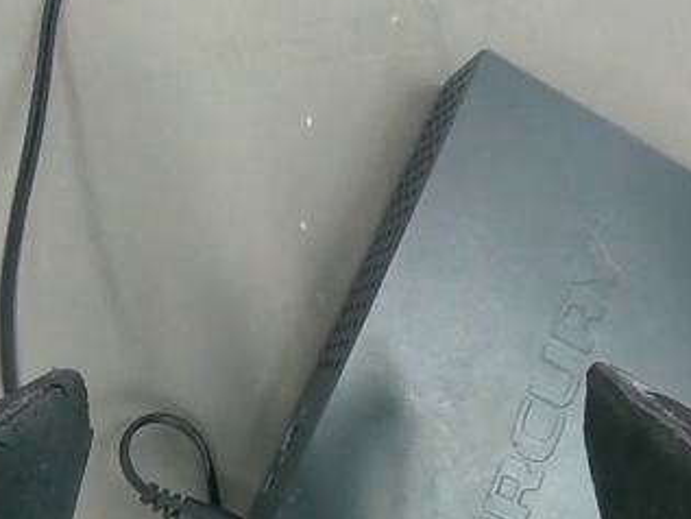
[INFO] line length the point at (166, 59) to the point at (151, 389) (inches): 3.2
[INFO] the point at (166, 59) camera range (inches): 8.4
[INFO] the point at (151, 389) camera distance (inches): 7.9
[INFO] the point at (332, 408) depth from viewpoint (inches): 7.2
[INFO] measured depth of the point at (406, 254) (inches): 7.6
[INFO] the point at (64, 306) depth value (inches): 7.8
